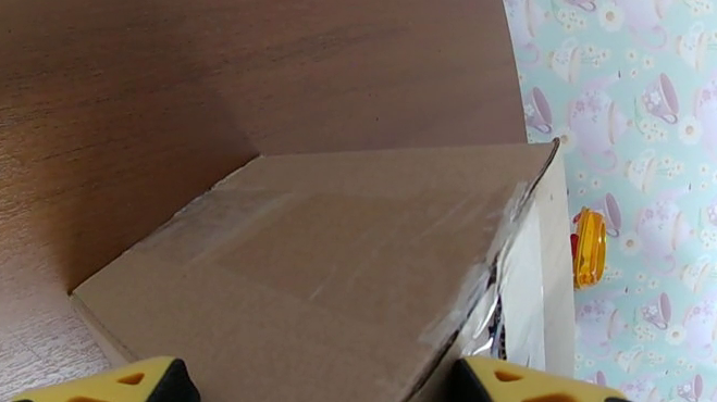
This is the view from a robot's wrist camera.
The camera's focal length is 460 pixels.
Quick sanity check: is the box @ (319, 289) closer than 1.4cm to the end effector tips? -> No.
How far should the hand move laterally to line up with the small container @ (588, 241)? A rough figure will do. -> 29cm to the right.
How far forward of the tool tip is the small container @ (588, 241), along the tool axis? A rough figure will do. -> Approx. 27cm.
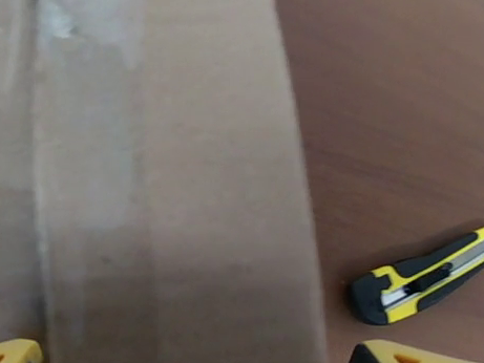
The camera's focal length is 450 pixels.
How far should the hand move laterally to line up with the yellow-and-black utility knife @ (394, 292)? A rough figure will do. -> 12cm to the right.
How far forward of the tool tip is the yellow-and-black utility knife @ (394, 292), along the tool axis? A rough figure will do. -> Approx. 12cm.
